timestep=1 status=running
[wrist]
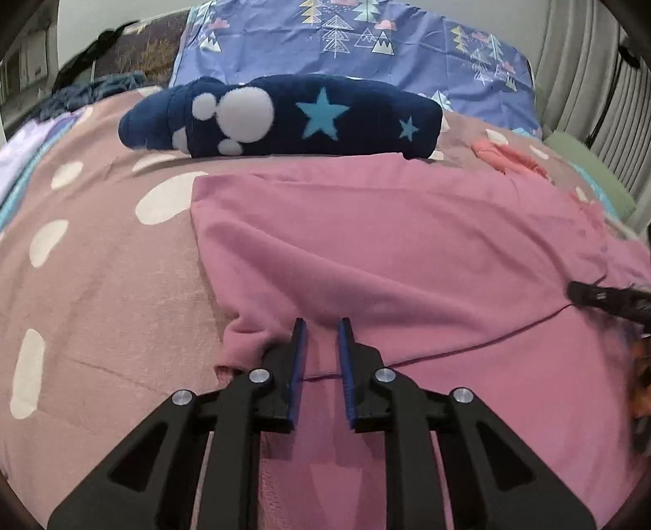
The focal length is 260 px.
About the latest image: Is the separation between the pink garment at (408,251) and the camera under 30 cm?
Yep.
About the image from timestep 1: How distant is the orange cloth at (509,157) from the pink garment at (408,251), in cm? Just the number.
48.4
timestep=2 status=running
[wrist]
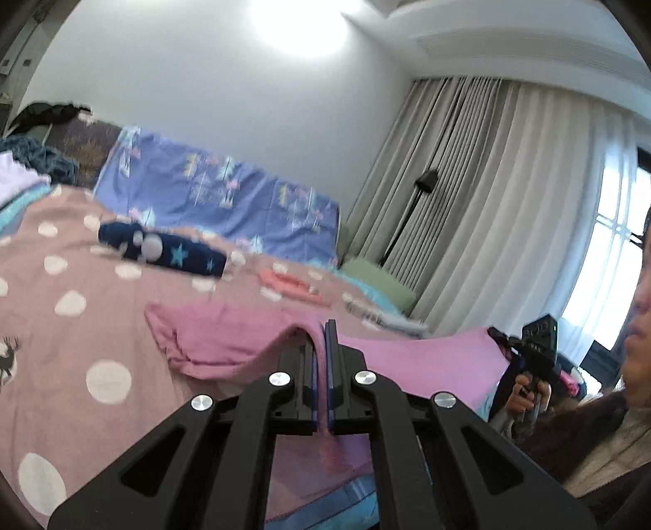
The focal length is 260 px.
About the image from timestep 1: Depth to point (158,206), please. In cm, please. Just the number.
16.5
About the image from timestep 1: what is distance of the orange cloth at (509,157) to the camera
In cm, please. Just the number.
40.5
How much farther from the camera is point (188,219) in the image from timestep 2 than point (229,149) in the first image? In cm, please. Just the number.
86.6
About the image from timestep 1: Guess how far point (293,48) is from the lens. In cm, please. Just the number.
60.3
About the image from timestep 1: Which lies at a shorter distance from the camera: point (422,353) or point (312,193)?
point (422,353)
